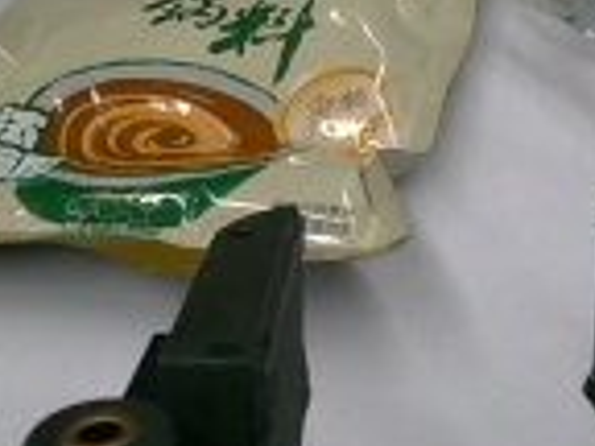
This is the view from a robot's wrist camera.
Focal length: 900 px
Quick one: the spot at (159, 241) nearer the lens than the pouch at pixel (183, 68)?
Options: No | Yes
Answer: Yes
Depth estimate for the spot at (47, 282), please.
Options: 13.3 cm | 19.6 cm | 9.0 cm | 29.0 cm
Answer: 19.6 cm
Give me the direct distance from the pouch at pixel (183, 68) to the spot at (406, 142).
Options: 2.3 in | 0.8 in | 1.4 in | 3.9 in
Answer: 2.3 in
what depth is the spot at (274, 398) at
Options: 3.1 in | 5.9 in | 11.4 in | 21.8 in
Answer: 3.1 in
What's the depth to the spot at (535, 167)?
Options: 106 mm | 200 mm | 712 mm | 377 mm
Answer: 200 mm
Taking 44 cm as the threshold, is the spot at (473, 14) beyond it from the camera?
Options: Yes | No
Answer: No
